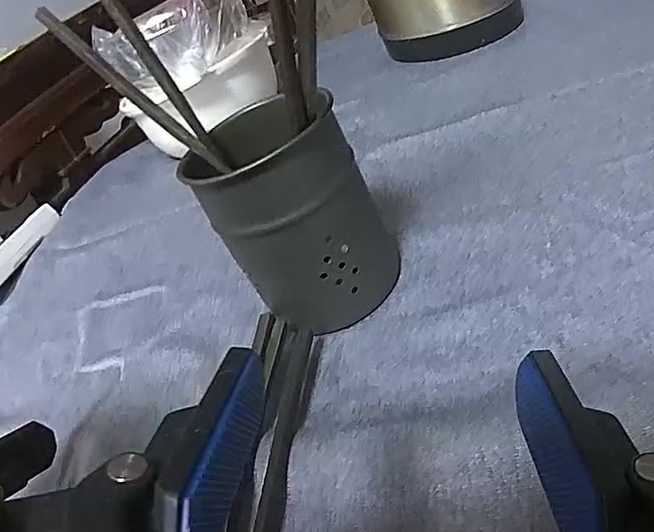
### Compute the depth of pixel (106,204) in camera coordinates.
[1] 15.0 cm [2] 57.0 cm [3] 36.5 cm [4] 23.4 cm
[2]

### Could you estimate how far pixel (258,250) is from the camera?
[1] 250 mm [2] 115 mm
[1]

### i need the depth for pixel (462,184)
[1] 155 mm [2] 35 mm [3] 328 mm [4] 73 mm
[3]

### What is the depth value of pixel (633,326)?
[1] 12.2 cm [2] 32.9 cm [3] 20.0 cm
[3]

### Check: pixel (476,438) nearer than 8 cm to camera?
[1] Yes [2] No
[2]

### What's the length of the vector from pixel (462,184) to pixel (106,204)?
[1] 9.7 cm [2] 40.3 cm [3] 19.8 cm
[2]

